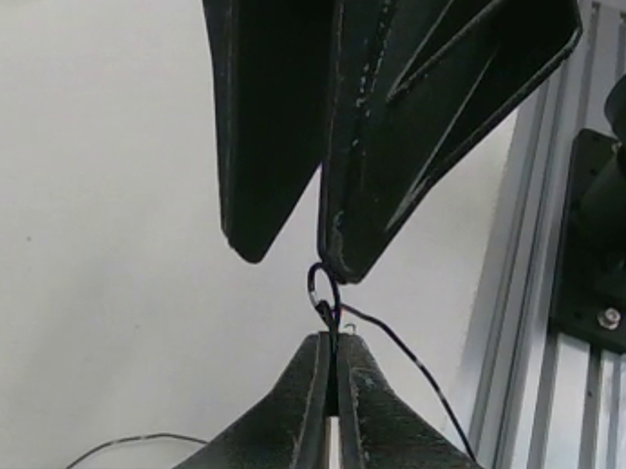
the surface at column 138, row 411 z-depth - 14.2 in.
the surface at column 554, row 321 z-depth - 17.6 in.
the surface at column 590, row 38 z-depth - 26.3 in.
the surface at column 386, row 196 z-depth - 5.5 in.
